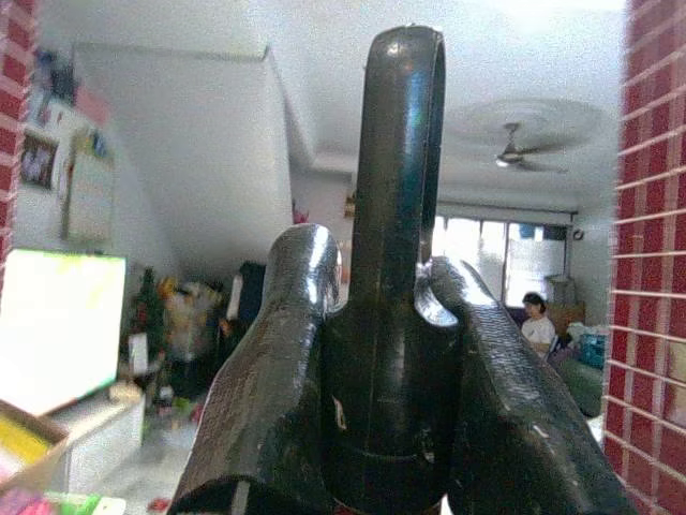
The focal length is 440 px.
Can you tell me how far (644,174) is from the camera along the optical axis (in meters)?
0.551

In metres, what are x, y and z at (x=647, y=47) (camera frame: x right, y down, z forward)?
(0.394, -0.274, 0.574)

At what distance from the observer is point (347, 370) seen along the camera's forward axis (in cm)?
6.8

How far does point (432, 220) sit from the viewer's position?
0.233 ft

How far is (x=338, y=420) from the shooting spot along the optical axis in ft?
0.223

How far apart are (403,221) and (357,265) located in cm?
1.0

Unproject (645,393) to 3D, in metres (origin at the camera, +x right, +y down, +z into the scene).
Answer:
(0.347, 0.159, 0.510)

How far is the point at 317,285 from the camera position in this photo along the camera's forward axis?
0.074 metres

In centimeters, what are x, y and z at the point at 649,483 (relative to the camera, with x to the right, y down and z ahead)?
(33.6, 25.3, 48.9)

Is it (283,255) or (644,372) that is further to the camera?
(644,372)

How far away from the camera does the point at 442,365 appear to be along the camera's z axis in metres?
0.068

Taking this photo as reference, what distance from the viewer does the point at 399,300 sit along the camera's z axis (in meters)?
0.068

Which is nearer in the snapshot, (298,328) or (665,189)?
(298,328)

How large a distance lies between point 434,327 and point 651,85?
2.162ft

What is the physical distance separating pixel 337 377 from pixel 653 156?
622 mm

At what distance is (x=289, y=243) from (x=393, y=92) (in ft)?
0.139

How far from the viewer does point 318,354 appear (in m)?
0.061

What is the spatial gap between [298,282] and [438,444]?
34 millimetres

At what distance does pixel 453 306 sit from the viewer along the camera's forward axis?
2.66 inches

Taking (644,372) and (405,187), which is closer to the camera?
(405,187)
